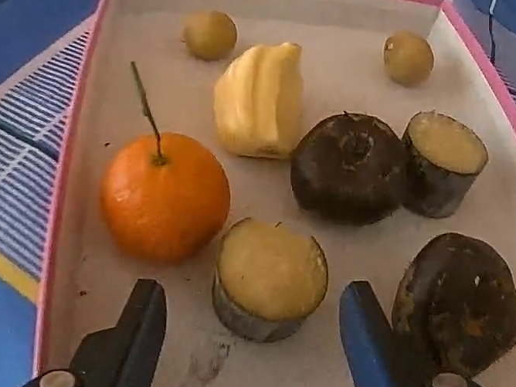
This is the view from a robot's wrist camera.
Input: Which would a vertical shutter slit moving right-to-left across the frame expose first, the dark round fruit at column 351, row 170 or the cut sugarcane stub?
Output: the dark round fruit
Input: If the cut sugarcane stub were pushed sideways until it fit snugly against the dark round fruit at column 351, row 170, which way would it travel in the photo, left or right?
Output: right
